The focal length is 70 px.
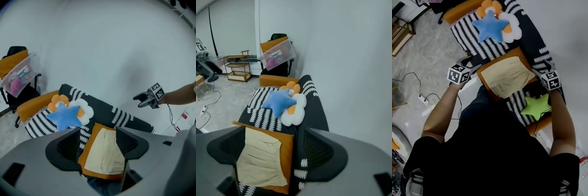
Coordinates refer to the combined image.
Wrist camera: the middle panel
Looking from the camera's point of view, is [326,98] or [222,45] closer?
[326,98]

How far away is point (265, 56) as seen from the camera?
100.7cm

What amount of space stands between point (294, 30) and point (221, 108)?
2.11 meters

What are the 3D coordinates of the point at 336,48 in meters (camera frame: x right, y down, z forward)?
(0.287, -0.302, 0.397)

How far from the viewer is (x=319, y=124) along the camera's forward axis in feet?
1.50

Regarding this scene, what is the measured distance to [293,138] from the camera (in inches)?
22.02

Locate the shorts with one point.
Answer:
(259,159)

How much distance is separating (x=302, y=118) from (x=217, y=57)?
3.07 m

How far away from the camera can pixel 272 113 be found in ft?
2.32

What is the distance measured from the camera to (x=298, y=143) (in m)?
0.53

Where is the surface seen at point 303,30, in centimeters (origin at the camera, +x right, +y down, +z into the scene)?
(25.9, -130.1, 113.5)

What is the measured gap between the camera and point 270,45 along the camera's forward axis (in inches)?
43.51

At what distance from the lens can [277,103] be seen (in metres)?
0.67

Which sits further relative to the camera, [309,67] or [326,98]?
[309,67]

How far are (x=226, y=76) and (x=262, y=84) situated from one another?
188.7 centimetres

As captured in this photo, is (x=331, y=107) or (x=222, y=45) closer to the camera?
(x=331, y=107)

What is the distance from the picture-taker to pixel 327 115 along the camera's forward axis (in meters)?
0.45

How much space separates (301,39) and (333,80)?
1350 mm
